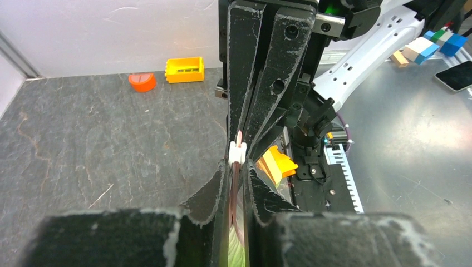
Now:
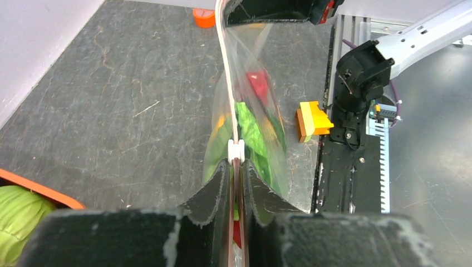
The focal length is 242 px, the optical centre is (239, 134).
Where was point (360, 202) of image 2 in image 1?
hidden
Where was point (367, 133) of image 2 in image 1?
[329, 163]
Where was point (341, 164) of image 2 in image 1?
[315, 202]
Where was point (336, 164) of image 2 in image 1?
[310, 203]
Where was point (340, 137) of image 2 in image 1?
[307, 174]
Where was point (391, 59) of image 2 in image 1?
[330, 98]
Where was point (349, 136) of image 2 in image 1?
[314, 171]
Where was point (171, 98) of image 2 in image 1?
[126, 177]
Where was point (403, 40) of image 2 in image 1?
[335, 79]
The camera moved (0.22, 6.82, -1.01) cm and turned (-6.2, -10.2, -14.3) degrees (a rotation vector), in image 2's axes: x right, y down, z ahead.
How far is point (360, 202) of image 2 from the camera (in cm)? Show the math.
Match in image 1: hidden, so can't triangulate
Depth ≈ 43.3 cm
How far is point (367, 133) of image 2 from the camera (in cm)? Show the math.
Match in image 1: (329, 163)
Lens distortion: small
Without the rotation = (329, 163) rotated by (6.2, 10.2, 14.3) degrees = (372, 167)
Shift in y = 167 - 133 = 34 px
Pixels from centre = 167 - 134 = 33 px
Depth = (focal length * move down - pixels from centre * move ahead) / shift = (242 * 6.82 - 33 * (-1.01)) / 34 = (1650.44 - (-33.33)) / 34 = 1683.77 / 34 = 49.5 cm
